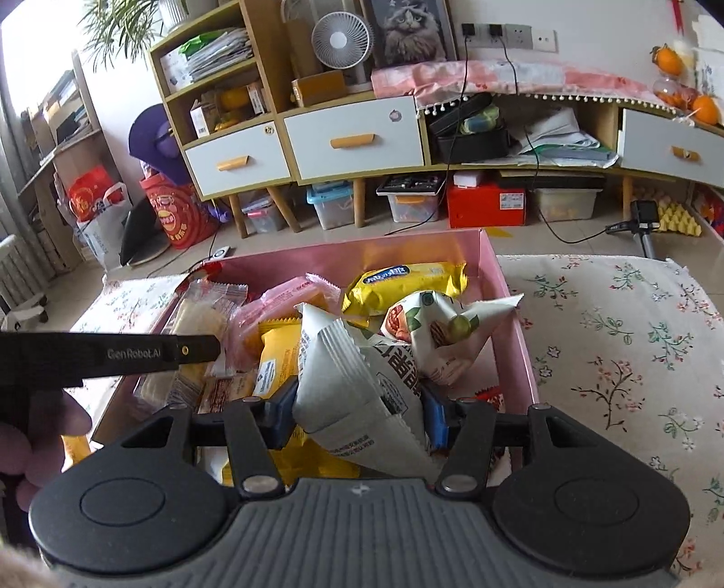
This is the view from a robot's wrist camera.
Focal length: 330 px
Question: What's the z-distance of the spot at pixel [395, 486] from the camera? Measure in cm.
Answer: 5.6 cm

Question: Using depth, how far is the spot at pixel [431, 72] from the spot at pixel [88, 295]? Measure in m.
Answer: 1.705 m

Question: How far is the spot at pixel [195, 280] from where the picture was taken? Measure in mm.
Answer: 262 mm

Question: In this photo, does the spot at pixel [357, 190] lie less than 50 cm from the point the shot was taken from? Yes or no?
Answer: no

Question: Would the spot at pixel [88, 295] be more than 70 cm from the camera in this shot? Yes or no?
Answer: yes

